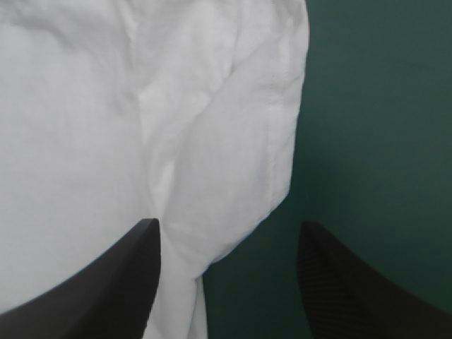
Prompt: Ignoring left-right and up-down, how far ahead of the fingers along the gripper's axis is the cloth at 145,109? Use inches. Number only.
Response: 5.0

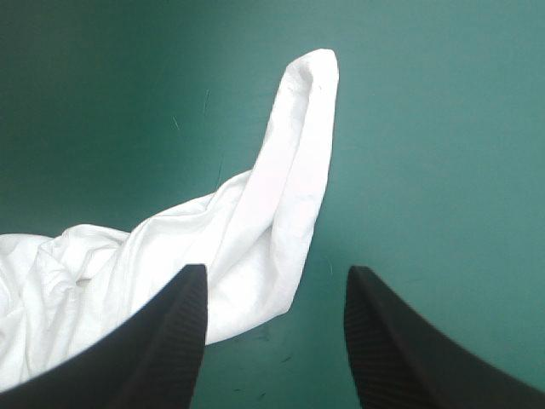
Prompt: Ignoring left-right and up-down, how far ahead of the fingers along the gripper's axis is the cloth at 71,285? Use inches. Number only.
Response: 6.9

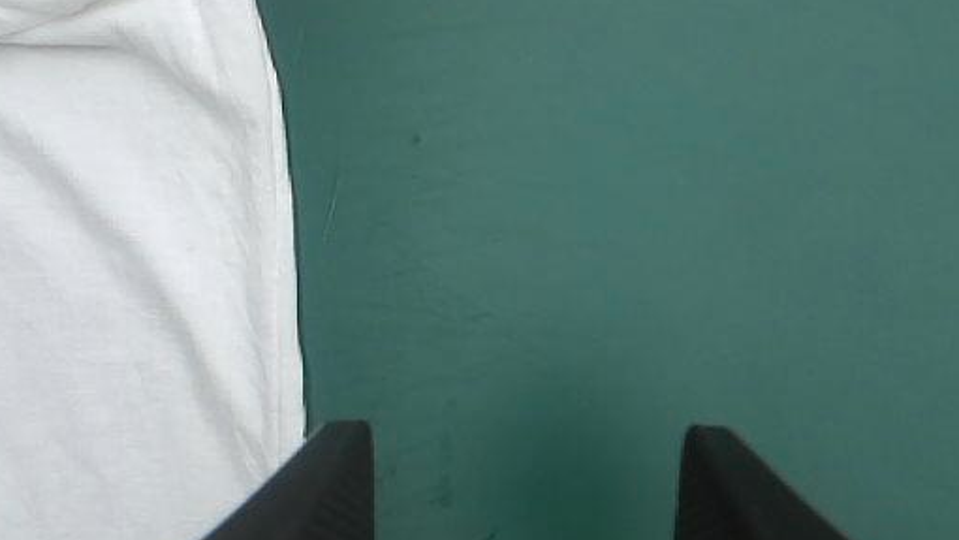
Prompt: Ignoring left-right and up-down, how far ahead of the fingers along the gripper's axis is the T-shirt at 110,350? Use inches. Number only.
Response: 8.6

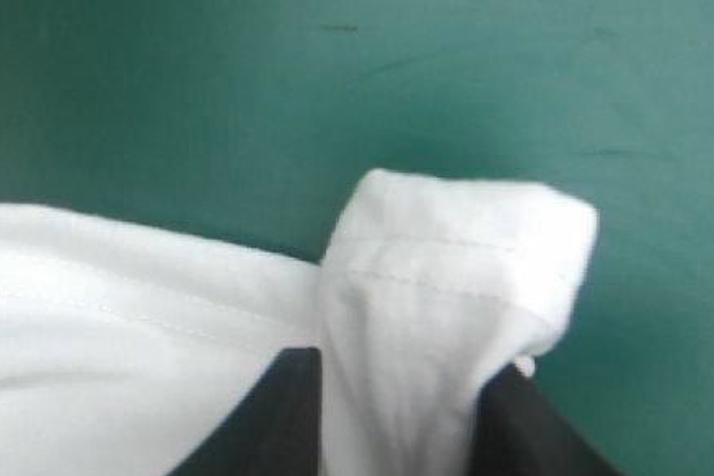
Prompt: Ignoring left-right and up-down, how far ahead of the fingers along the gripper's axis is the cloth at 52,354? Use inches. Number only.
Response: 1.1

